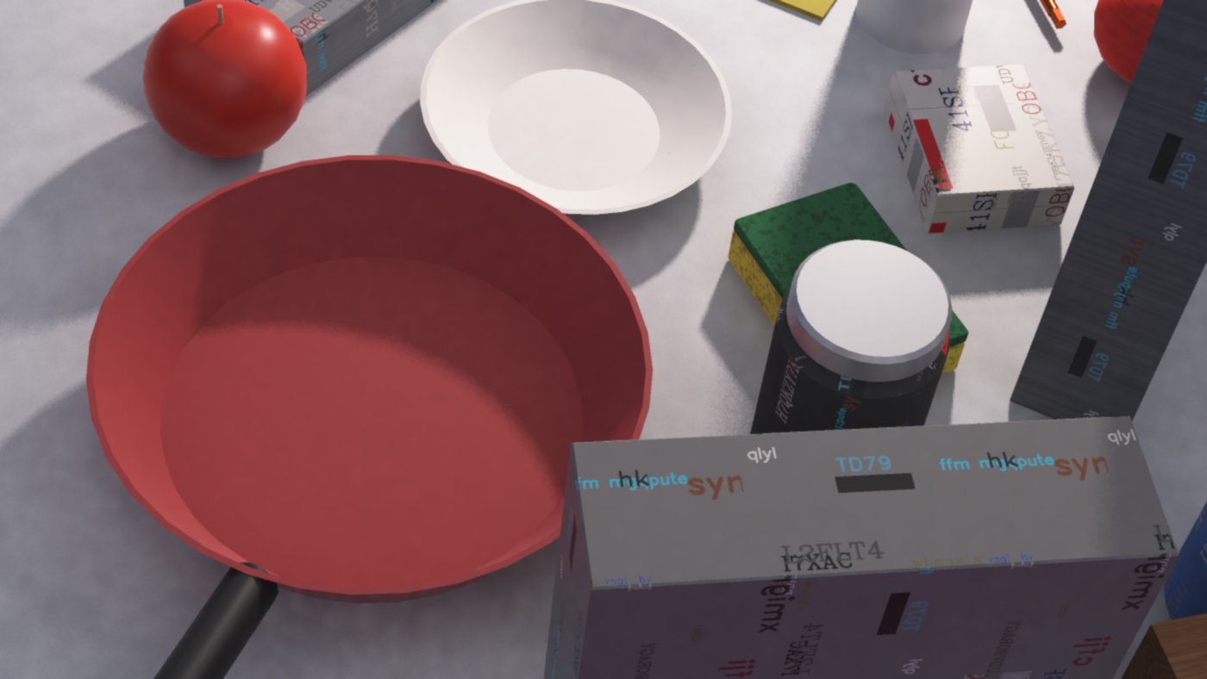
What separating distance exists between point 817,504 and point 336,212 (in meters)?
0.34

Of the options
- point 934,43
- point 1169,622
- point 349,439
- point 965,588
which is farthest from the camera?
point 934,43

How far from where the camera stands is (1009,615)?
71.6 centimetres

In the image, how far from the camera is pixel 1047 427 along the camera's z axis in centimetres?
72.8

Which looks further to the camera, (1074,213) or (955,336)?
(1074,213)

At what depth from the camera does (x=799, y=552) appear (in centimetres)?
68.5

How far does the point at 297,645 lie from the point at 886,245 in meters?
0.29

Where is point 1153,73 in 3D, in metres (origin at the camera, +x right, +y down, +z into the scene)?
(0.210, -0.102, 0.779)

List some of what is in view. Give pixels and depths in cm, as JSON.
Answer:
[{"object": "pan", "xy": [359, 383], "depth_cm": 91.3}]

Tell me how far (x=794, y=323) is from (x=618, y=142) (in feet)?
0.84

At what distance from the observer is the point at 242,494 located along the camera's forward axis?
0.87 meters

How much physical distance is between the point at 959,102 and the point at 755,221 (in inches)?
5.51

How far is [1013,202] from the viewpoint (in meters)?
1.00

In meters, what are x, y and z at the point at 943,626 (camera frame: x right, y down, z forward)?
(0.119, 0.101, 0.716)

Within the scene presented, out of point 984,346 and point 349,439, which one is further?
point 984,346

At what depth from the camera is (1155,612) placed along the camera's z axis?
87.5 centimetres

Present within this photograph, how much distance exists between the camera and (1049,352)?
2.979 feet

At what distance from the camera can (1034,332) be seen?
970mm
